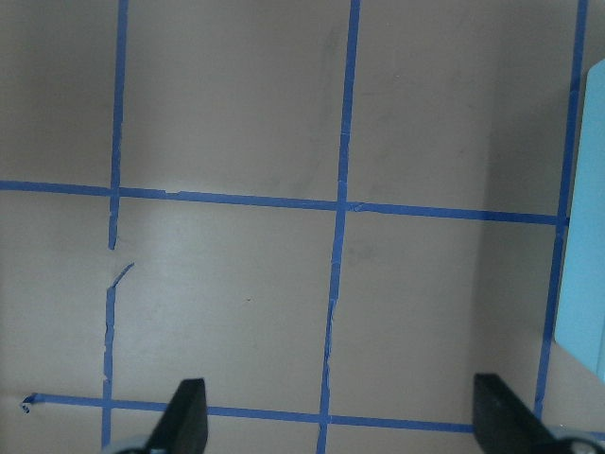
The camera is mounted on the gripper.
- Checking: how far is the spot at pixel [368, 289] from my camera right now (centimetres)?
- approximately 48.1 cm
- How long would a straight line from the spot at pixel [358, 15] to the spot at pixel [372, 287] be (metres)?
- approximately 0.287 m
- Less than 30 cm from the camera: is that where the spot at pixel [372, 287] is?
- no
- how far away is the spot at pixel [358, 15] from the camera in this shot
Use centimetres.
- approximately 45.7 cm
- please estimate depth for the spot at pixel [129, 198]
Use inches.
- approximately 18.8 in
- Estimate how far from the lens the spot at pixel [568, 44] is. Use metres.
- approximately 0.456 m
